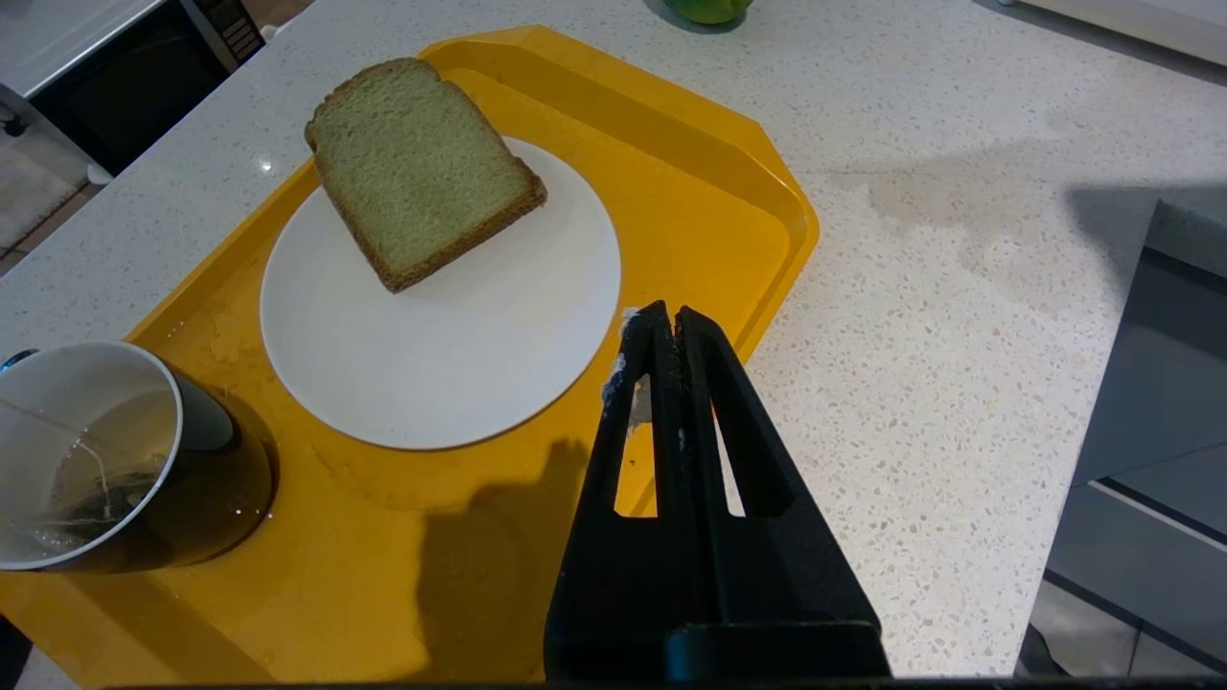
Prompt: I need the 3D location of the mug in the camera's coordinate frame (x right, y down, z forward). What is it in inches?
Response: (-8.6, 1.9, 10.5)

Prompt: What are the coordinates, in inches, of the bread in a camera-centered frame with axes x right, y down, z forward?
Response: (-4.4, -4.1, 14.1)

